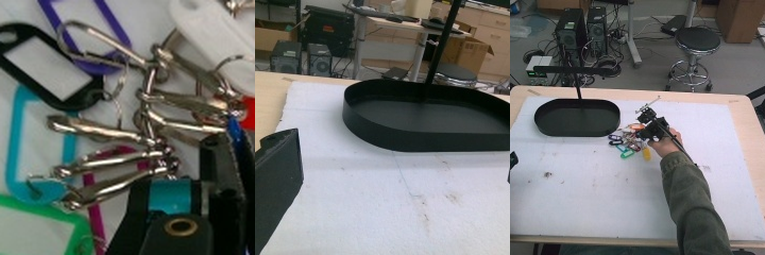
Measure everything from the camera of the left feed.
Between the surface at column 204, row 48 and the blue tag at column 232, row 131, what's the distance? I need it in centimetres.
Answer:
About 3.6 centimetres.
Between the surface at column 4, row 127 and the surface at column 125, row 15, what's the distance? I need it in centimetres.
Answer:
About 6.0 centimetres.
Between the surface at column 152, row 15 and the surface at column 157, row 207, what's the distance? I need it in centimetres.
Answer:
About 9.1 centimetres.
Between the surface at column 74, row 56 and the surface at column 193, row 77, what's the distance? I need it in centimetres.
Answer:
About 4.3 centimetres.
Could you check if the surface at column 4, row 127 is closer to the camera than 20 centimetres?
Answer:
yes
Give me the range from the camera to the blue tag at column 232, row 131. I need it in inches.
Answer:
It's roughly 4.1 inches from the lens.
